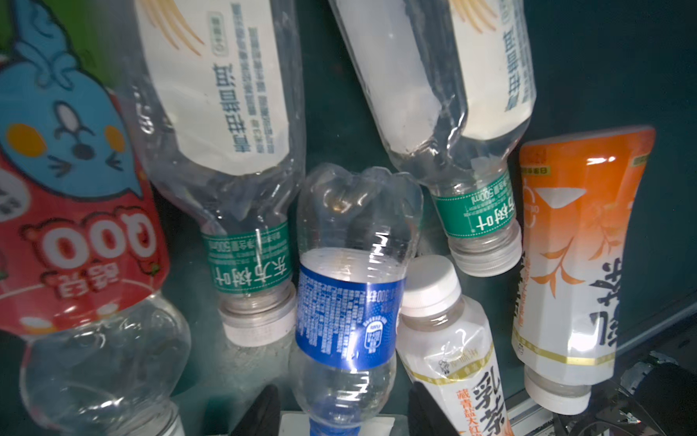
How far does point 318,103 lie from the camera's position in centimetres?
15.3

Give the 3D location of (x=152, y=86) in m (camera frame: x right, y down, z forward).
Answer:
(-0.066, -0.041, 0.090)

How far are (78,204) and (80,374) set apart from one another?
0.065 m

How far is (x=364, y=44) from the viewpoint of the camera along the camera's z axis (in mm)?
111

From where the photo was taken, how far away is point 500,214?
0.480ft

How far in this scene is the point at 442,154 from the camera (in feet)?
0.390

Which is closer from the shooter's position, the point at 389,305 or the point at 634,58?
the point at 389,305

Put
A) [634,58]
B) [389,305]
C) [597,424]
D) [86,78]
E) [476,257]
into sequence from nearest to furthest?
[86,78] → [389,305] → [476,257] → [634,58] → [597,424]

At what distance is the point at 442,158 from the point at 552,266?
11.5cm

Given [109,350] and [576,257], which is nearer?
[109,350]

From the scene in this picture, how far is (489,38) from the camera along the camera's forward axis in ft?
0.331

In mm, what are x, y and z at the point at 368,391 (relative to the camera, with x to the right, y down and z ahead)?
(10, 82, 127)

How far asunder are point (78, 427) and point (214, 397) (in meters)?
0.076

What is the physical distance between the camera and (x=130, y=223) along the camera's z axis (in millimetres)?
99

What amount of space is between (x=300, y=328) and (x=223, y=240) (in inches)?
2.22

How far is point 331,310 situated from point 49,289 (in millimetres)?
100

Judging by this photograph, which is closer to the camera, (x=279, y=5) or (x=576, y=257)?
(x=279, y=5)

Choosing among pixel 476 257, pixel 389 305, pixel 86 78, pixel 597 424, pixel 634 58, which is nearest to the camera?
pixel 86 78

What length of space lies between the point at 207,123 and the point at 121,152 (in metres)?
0.035

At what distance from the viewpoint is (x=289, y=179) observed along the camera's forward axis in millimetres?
111

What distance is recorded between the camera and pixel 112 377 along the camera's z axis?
0.106m

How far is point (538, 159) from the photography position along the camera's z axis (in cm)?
16.6

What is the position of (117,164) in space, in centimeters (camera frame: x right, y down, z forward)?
(-8.5, -1.8, 9.7)
